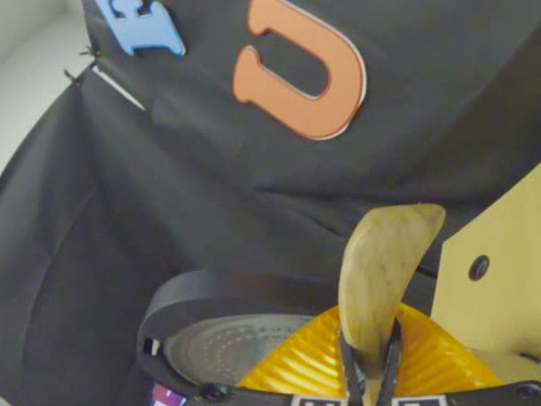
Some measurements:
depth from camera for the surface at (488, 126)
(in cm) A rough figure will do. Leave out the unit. 50
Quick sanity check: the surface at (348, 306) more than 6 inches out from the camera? No.
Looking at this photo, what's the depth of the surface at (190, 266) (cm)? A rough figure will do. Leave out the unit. 92
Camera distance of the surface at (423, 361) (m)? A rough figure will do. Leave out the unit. 0.09
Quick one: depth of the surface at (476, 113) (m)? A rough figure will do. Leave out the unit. 0.48
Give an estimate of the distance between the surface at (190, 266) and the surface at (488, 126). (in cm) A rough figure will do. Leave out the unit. 79
